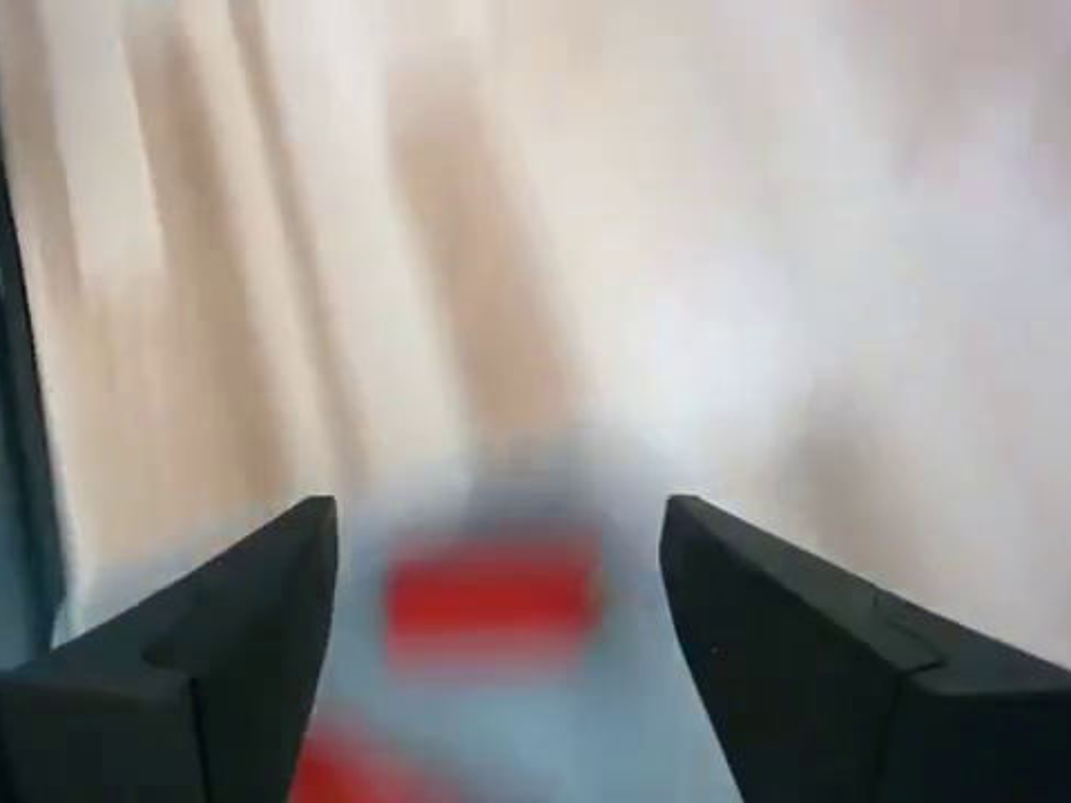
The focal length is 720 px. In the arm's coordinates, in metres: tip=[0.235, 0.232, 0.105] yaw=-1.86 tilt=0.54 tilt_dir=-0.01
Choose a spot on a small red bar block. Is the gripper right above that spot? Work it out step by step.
Small red bar block: at (491, 603)
Going straight down, the gripper lands at: (529, 525)
Offset right in the image ~ -0.012 m
Offset up in the image ~ -0.023 m
Image right, in the arm's axes = (cos(yaw), sin(yaw)) = (cos(-1.86), sin(-1.86)) = (-0.285, -0.958)
Image up, in the arm's axes = (-sin(yaw), cos(yaw)) = (0.958, -0.285)
Move = offset right * image right + offset up * image up = -0.012 * (-0.285, -0.958) + (-0.023) * (0.958, -0.285) = (-0.019, 0.018) m
New position = tip + move = (0.235, 0.232) + (-0.019, 0.018) = (0.216, 0.250) m
Length of the move = sqrt((-0.019)**2 + 0.018**2) = 0.026 m
Lined up (within 0.02 m)? 0.026 >= 0.02, so no
